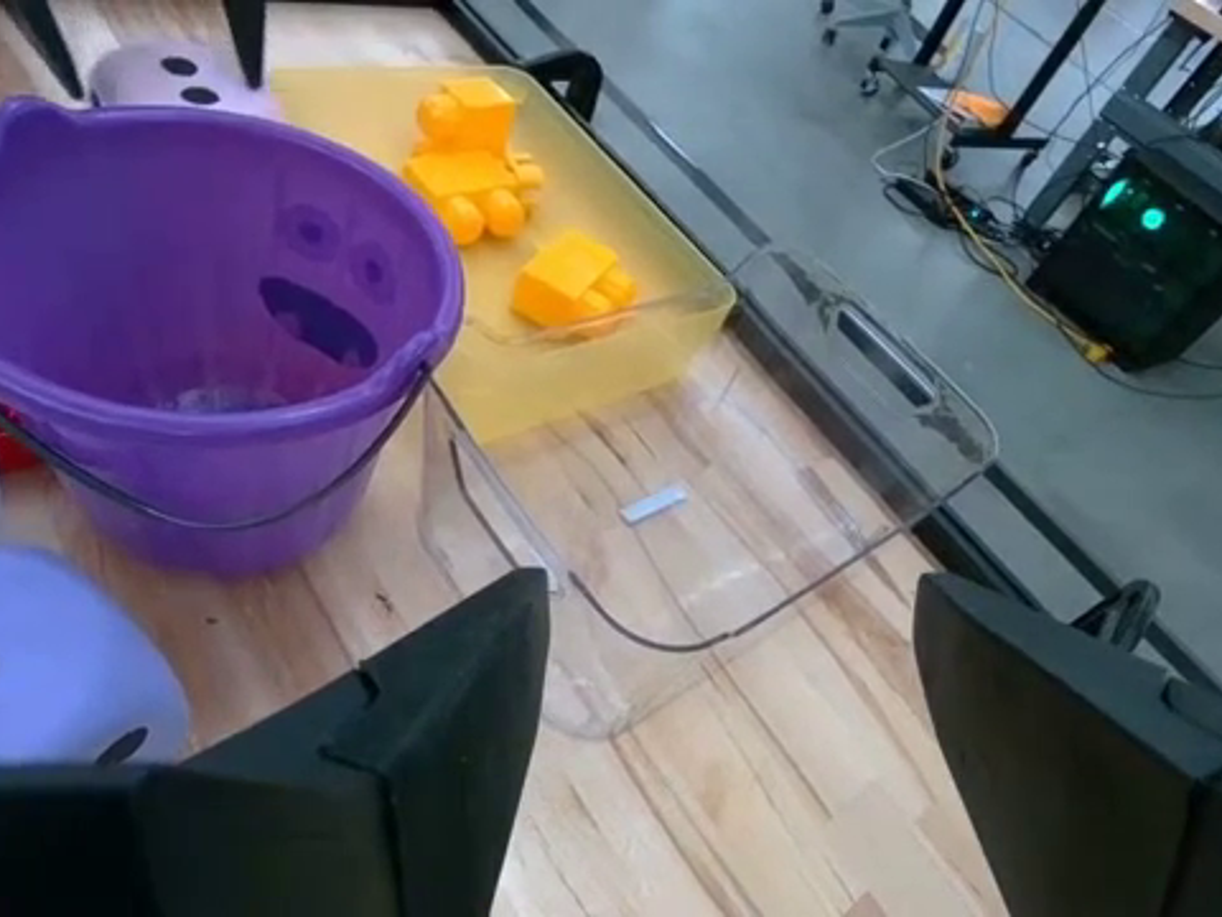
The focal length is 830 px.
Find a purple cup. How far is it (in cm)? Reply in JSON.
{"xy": [179, 278], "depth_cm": 35.2}
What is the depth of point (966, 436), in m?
0.430
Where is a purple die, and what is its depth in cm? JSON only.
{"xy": [3, 671], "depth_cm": 22.7}
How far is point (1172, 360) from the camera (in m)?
2.802
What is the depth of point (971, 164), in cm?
323.3
